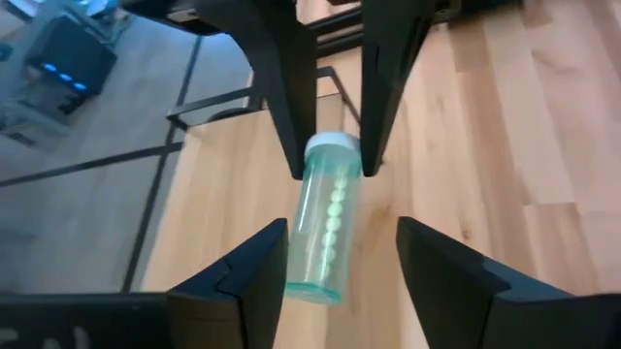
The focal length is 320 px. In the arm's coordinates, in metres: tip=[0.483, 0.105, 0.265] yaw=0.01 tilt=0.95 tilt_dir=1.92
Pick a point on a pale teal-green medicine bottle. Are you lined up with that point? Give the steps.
Pale teal-green medicine bottle: at (322, 232)
Going straight down, the gripper lands at: (342, 232)
Offset right in the image ≈ -0.005 m
Offset up in the image ≈ -0.001 m
Image right, in the arm's axes = (cos(yaw), sin(yaw)) = (cos(0.01), sin(0.01)) = (1.000, 0.010)
Image up, in the arm's axes = (-sin(yaw), cos(yaw)) = (-0.010, 1.000)
Move = offset right × image right + offset up × image up = -0.005 × (1.000, 0.010) + (-0.001) × (-0.010, 1.000) = (-0.005, -0.001) m
Goal = tip + move = (0.483, 0.105) + (-0.005, -0.001) = (0.478, 0.104) m
Length of the move = √((-0.005)² + (-0.001)²) = 0.005 m
Lined up (within 0.02 m)? 0.005 < 0.02, so yes
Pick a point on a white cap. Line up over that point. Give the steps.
White cap: at (340, 139)
Going straight down, the gripper lands at: (342, 232)
Offset right in the image ≈ 0.002 m
Offset up in the image ≈ 0.038 m
Image right, in the arm's axes = (cos(yaw), sin(yaw)) = (cos(0.01), sin(0.01)) = (1.000, 0.010)
Image up, in the arm's axes = (-sin(yaw), cos(yaw)) = (-0.010, 1.000)
Move = offset right × image right + offset up × image up = 0.002 × (1.000, 0.010) + 0.038 × (-0.010, 1.000) = (0.002, 0.038) m
Goal = tip + move = (0.483, 0.105) + (0.002, 0.038) = (0.485, 0.143) m
Length of the move = √(0.002² + 0.038²) = 0.038 m
Lined up before the move (within 0.02 m)? 0.038 ≥ 0.02, so no
